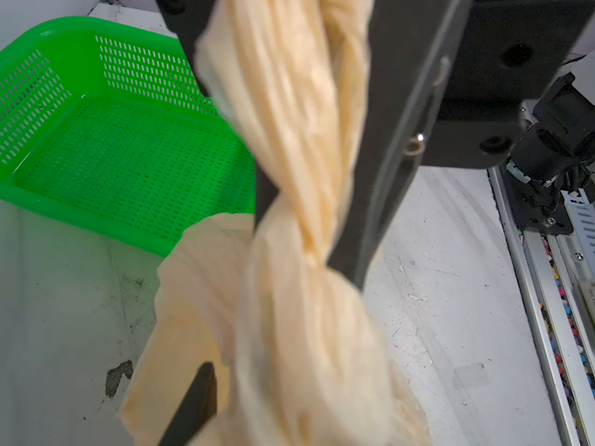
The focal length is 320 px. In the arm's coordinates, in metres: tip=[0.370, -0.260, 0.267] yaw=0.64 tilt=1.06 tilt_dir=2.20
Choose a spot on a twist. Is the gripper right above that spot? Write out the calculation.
Twist: at (298, 129)
Spot straight below the gripper: (254, 414)
Offset right in the image ≈ 0.005 m
Offset up in the image ≈ 0.023 m
Image right, in the arm's axes = (cos(yaw), sin(yaw)) = (cos(0.64), sin(0.64)) = (0.802, 0.597)
Image up, in the arm's axes = (-sin(yaw), cos(yaw)) = (-0.597, 0.802)
Move = offset right × image right + offset up × image up = 0.005 × (0.802, 0.597) + 0.023 × (-0.597, 0.802) = (-0.010, 0.021) m
Goal = tip + move = (0.370, -0.260) + (-0.010, 0.021) = (0.360, -0.239) m
Distance to move = √((-0.010)² + 0.021²) = 0.023 m
Lined up (within 0.02 m)? 0.023 ≥ 0.02, so no
